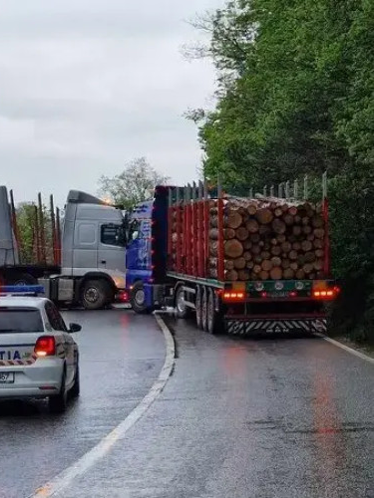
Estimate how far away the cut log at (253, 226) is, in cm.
2525.0
